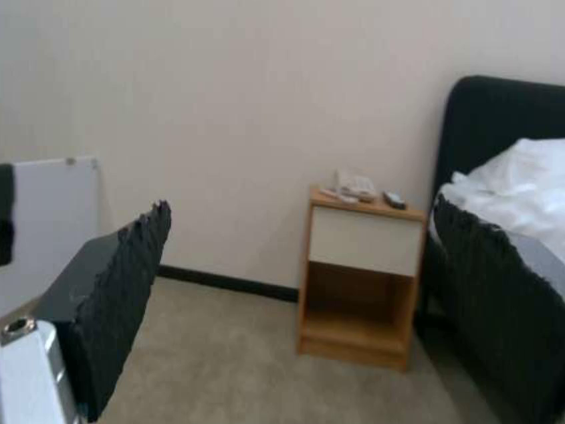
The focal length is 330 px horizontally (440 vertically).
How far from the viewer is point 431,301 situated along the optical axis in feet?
4.670

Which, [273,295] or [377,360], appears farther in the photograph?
[273,295]

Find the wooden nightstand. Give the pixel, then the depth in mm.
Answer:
[362, 279], 1397 mm

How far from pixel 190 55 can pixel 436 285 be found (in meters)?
1.255

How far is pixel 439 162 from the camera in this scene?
136.0 centimetres

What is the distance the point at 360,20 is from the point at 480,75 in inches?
20.44

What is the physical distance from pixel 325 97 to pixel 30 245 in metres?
1.225

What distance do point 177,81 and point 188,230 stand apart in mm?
509

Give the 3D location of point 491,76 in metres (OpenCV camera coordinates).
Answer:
(0.849, -0.414, 1.331)

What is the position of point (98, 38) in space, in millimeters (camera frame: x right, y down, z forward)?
(-820, -581, 1438)

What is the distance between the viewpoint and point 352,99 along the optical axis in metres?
1.386

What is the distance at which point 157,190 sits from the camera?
59.82 inches

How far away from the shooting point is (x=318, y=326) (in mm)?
1253

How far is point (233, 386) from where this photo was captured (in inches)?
40.23

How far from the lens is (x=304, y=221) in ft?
4.869

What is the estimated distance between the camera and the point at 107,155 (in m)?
1.516
